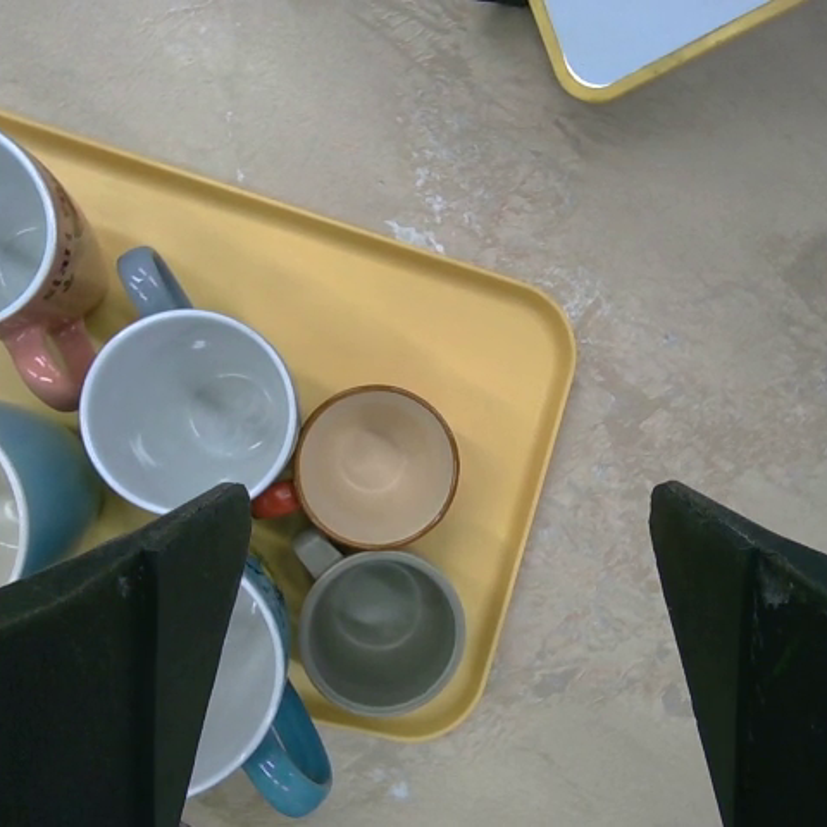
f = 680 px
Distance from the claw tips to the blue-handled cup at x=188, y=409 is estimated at 15.6 centimetres.
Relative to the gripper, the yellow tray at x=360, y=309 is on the left.
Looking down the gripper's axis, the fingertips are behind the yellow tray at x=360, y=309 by 15.8 centimetres.
